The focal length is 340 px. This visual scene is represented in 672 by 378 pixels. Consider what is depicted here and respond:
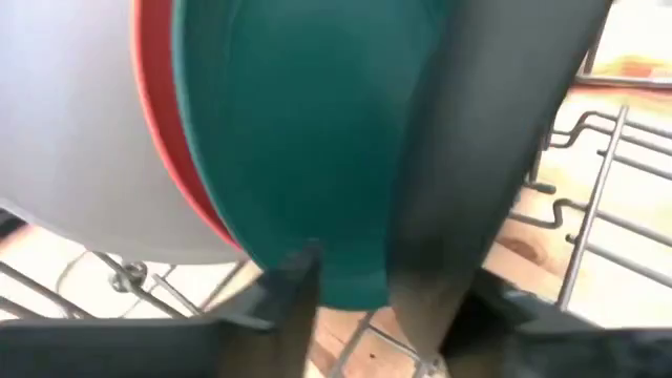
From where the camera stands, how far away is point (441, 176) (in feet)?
0.22

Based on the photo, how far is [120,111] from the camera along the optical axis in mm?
132

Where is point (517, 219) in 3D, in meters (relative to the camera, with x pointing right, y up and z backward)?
(0.119, -0.020, -0.224)

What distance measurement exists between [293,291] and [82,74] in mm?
121

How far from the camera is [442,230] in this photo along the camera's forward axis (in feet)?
0.23

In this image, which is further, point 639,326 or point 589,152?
point 589,152

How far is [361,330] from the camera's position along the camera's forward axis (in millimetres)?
198

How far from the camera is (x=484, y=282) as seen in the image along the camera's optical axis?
73mm

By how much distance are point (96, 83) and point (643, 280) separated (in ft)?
0.91

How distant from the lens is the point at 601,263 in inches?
7.57

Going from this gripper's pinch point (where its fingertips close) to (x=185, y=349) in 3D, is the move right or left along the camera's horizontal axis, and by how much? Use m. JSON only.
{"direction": "left", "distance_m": 0.026}

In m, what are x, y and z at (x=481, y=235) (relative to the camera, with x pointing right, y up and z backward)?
(0.026, -0.008, -0.062)

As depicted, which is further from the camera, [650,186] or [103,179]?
[650,186]

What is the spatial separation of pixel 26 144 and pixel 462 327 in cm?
16.0

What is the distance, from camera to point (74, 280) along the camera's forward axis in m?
0.30

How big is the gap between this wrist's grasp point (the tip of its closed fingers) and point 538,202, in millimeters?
174

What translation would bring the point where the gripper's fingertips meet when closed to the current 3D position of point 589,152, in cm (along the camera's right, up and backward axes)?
(17.0, 4.6, -13.1)

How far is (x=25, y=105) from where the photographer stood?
0.403 feet

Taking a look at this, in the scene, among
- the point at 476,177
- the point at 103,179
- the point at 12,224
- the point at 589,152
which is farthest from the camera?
the point at 12,224

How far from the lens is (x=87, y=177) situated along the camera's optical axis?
13.6 cm

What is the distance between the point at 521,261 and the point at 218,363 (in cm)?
21.2

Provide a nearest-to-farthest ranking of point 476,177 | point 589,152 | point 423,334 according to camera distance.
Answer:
point 476,177, point 423,334, point 589,152

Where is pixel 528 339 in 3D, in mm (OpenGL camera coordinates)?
(30, -23, -53)

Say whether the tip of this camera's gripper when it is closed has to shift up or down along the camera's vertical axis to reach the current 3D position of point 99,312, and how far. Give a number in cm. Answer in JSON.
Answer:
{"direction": "down", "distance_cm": 8.0}

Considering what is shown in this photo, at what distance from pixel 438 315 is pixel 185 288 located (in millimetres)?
238

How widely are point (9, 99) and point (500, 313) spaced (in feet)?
0.55

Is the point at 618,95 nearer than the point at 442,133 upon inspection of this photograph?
No
